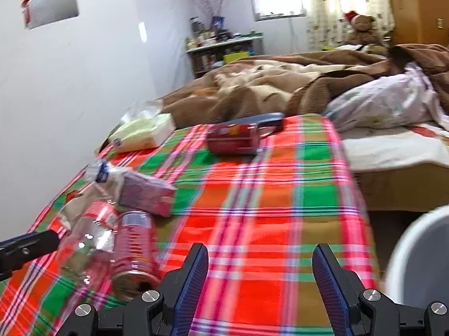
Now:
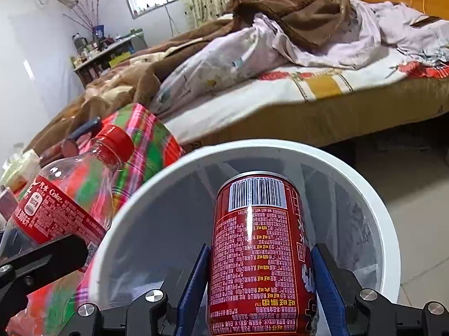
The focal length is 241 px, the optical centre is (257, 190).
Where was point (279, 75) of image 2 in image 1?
[428, 133]
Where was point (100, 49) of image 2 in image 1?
[218, 40]
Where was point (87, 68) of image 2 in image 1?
[200, 53]
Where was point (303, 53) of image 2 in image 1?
[446, 116]
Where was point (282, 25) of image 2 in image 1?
[432, 82]
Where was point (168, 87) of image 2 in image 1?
[337, 108]
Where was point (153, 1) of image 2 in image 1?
[277, 9]
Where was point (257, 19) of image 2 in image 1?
[409, 68]
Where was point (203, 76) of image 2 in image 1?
[370, 111]
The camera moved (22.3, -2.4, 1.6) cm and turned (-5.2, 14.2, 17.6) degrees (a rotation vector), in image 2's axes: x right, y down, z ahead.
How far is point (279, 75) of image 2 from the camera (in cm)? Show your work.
Same point in image 1: (428, 133)
Lens distortion: too large to triangulate
Depth ≈ 65.1 cm
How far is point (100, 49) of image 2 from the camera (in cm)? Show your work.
Same point in image 1: (218, 40)
Lens distortion: too large to triangulate
Depth ≈ 171.7 cm
